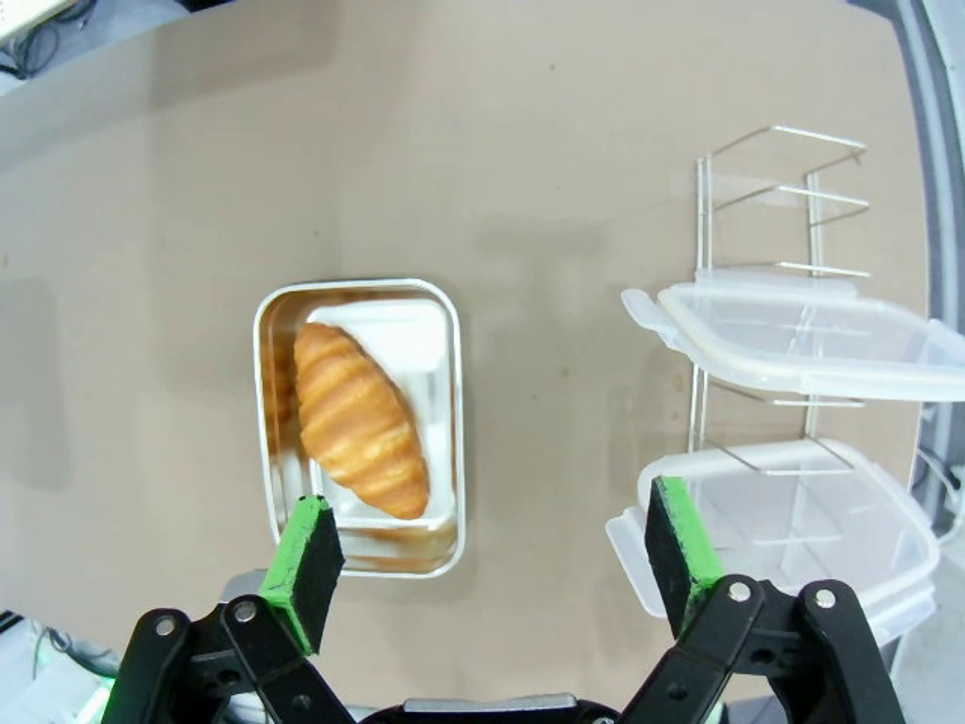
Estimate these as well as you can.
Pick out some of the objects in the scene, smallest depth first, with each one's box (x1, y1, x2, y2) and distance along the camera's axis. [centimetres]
1. clear plastic lid: [621, 270, 965, 401]; 24.2 cm
2. clear plastic container: [606, 440, 939, 644]; 29.1 cm
3. croissant: [294, 323, 428, 519]; 32.9 cm
4. white wire rack: [688, 125, 870, 475]; 33.1 cm
5. white metal tray: [255, 279, 466, 578]; 36.3 cm

